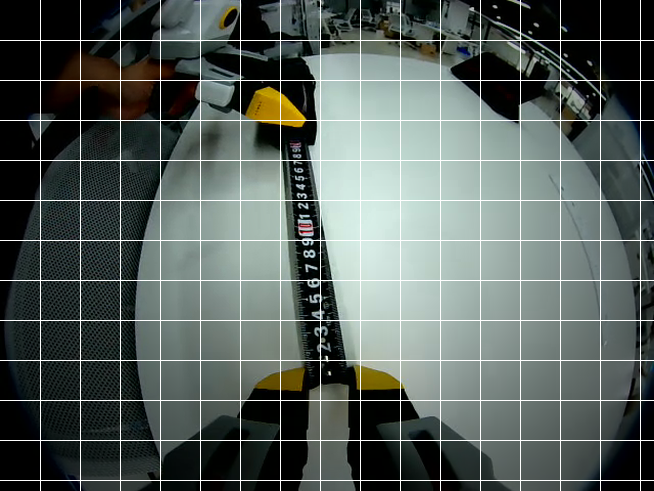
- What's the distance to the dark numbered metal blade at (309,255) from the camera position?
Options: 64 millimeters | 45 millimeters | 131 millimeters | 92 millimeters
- 131 millimeters
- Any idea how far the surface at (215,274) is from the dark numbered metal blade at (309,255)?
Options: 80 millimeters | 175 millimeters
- 80 millimeters
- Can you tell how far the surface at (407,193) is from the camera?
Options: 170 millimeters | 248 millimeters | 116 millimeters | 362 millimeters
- 170 millimeters
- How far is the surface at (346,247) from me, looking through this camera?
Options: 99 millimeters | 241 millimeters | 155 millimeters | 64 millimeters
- 155 millimeters
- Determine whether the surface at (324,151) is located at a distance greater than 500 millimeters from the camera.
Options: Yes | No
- No
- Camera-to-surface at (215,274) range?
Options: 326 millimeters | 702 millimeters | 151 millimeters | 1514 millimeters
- 151 millimeters
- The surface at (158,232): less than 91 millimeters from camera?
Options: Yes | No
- No
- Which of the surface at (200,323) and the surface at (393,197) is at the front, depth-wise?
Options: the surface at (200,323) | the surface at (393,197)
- the surface at (200,323)
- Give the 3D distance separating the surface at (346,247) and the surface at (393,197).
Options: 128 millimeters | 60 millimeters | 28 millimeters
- 60 millimeters
